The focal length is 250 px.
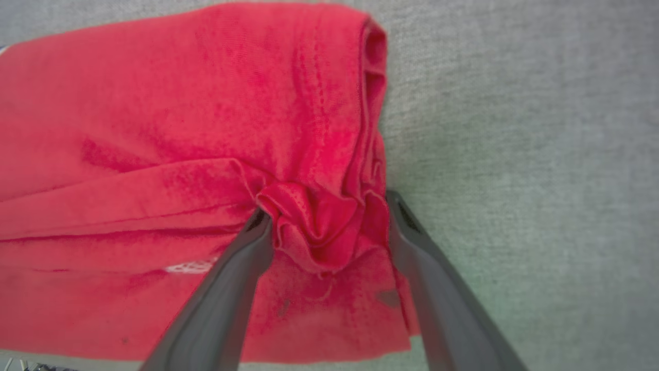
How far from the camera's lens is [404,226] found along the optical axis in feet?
0.29

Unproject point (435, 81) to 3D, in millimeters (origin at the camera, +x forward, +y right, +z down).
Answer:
(97, 42, -39)

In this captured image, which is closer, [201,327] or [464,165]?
[201,327]

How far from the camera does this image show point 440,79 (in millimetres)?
97

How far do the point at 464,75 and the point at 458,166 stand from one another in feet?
0.11

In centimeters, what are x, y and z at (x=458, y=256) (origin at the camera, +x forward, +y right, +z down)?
(10.2, 5.3, 3.0)

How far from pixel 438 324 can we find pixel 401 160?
0.201 feet

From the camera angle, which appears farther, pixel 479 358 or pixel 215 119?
pixel 215 119

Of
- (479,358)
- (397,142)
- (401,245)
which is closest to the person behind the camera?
(479,358)

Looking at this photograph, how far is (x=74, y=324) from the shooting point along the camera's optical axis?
0.14 m

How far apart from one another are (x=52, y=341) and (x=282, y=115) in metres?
0.20

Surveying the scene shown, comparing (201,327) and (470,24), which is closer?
(201,327)

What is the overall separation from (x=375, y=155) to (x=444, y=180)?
0.099 feet

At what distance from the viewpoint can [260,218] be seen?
9.6cm

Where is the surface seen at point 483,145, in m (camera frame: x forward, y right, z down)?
(0.095, 0.059, -0.014)

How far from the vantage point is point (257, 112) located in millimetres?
103

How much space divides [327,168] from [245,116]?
4.1 cm

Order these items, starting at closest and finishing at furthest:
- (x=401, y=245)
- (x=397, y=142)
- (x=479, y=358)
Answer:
1. (x=479, y=358)
2. (x=401, y=245)
3. (x=397, y=142)

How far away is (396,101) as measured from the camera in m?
0.10

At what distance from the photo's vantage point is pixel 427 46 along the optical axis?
0.314ft

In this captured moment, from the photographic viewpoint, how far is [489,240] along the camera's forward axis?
9.8 centimetres

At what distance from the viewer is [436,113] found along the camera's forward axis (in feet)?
0.32

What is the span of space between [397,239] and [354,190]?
24 millimetres
